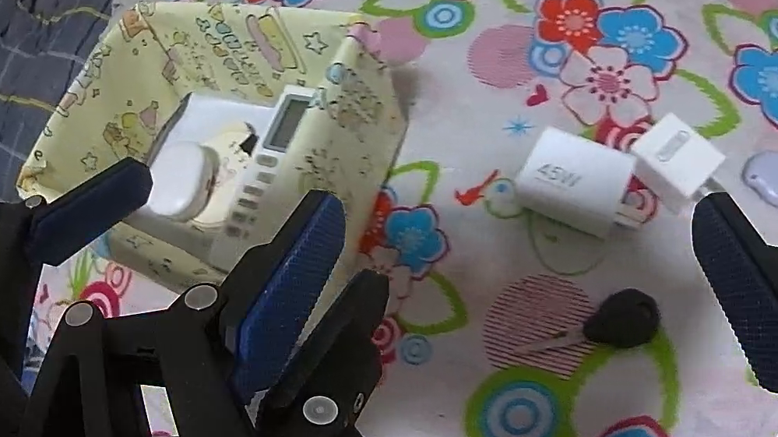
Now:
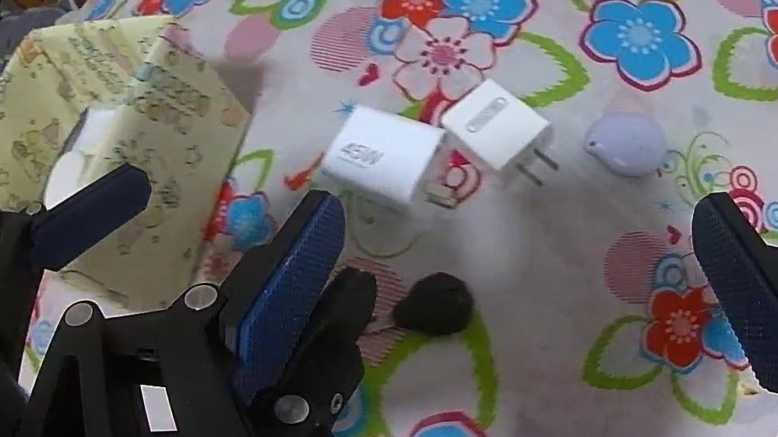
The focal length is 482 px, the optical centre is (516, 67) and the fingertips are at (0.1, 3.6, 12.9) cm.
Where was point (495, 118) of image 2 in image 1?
[681, 150]
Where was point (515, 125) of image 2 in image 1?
[698, 157]
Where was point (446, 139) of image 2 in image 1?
[638, 166]
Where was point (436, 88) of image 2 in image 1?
[606, 115]
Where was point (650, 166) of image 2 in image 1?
out of view
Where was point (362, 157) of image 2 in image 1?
[560, 179]
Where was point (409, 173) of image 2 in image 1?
[609, 196]
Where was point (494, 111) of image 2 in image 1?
[679, 143]
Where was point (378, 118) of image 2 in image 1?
[573, 141]
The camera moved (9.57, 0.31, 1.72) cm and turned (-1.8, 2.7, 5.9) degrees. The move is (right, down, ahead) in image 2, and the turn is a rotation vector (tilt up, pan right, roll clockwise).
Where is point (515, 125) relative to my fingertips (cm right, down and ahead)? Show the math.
Same point in image 1: (698, 157)
Lens distortion: too large to triangulate
Depth by eye ≈ 24.4 cm
Right of the camera = (x - centre x) × depth / focal length = (515 - 516) × 24.4 / 482 = -0.1 cm
Down from the camera = (y - centre y) × depth / focal length = (125 - 67) × 24.4 / 482 = 2.9 cm
Offset = (right, down, depth) - fingertips = (-0.1, 2.9, 24.4) - (0.1, 3.6, 12.9) = (-0.2, -0.7, 11.5) cm
Would the fingertips close on that exact spot? no
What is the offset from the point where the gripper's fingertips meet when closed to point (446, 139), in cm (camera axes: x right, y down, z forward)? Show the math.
Same point in image 1: (638, 166)
Lens distortion: small
With the camera's turn undone = (638, 166) rotated by (1.8, -2.7, -5.9) degrees = (622, 138)
Shift in x = 622 - 446 = 176 px
Pixels from centre = 622 - 516 = 106 px
Depth = (focal length × move right - pixels from centre × move ahead) / shift = (482 × 9.57 - 106 × 1.72) / 176 = (4612.74 - 182.32) / 176 = 4430.42 / 176 = 25.2 cm
Right of the camera = (x - centre x) × depth / focal length = (446 - 516) × 25.2 / 482 = -3.7 cm
Down from the camera = (y - centre y) × depth / focal length = (139 - 67) × 25.2 / 482 = 3.8 cm
Offset = (right, down, depth) - fingertips = (-3.7, 3.8, 25.2) - (0.1, 3.6, 12.9) = (-3.8, 0.2, 12.3) cm
Would the fingertips close on that exact spot? no
